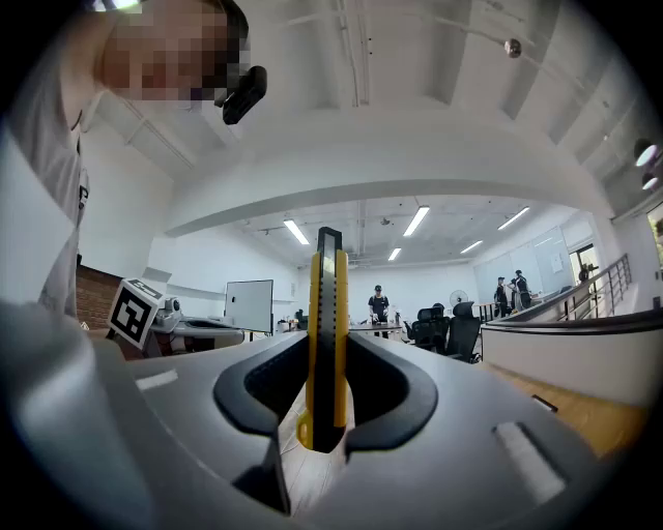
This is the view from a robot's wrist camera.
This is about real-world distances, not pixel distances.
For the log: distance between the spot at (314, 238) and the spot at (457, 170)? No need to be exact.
15 feet.
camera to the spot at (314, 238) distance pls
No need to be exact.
17 feet.
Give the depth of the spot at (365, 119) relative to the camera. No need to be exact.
5 feet.
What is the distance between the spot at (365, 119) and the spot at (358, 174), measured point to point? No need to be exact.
3 feet.
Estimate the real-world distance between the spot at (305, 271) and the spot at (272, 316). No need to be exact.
16 feet.
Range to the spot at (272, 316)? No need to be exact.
9 feet.
